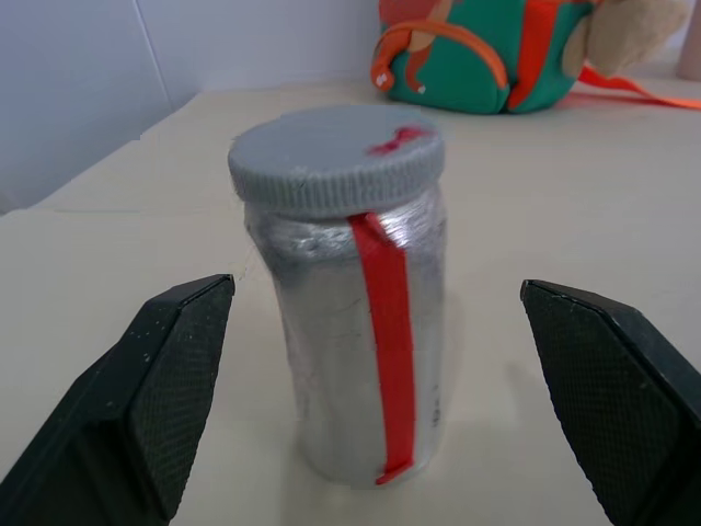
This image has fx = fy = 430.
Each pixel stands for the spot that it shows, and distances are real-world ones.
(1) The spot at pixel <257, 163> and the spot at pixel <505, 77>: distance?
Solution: 40.6 cm
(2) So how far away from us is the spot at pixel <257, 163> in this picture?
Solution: 8.8 cm
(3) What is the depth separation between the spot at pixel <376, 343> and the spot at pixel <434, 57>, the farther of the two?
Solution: 34.1 cm
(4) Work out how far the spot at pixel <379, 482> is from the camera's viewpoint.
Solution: 12.4 cm
